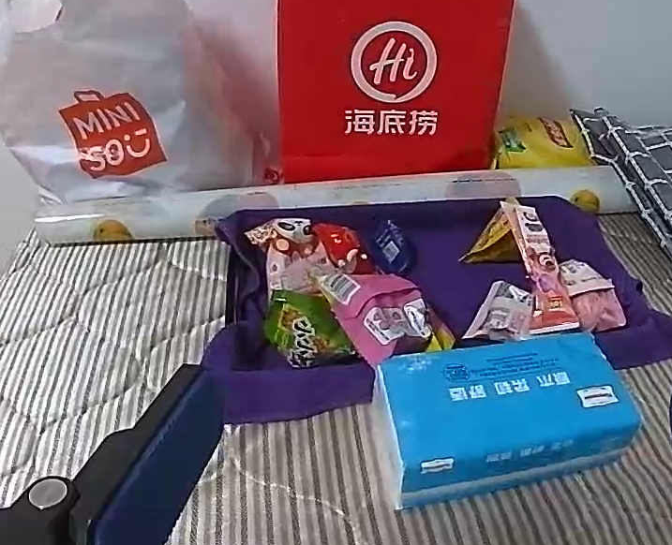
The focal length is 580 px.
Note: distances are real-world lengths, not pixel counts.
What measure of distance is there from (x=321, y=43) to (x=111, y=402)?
0.365 metres

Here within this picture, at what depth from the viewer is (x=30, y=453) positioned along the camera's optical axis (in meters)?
0.362

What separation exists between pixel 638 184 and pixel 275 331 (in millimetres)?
428

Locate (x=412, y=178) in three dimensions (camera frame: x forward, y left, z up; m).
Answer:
(0.567, -0.076, 0.094)

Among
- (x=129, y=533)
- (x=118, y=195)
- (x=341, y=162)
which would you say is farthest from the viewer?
(x=341, y=162)

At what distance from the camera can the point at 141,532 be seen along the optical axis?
0.273ft

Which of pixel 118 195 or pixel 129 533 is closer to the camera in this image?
pixel 129 533

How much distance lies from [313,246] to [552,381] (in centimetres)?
23.5

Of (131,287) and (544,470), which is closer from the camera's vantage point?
(544,470)

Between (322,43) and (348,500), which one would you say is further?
(322,43)

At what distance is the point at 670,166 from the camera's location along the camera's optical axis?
58.3cm

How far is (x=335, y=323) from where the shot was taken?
41.1 centimetres

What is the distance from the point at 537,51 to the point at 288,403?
53.8cm

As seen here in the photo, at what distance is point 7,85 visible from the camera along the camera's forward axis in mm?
460

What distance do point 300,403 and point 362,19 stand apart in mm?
346

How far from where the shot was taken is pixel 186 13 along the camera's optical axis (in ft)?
1.610

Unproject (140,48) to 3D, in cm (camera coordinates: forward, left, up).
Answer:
(45.6, 17.8, 18.7)

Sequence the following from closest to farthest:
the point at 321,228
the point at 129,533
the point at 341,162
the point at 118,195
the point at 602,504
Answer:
the point at 129,533, the point at 602,504, the point at 321,228, the point at 118,195, the point at 341,162

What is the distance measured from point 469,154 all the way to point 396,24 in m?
0.164

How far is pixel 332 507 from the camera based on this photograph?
34.0cm

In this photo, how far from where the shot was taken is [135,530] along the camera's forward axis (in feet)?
0.267

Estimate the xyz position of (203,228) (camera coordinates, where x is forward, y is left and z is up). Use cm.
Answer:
(54.8, 12.9, 4.0)

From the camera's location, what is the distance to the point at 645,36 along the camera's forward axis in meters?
0.650
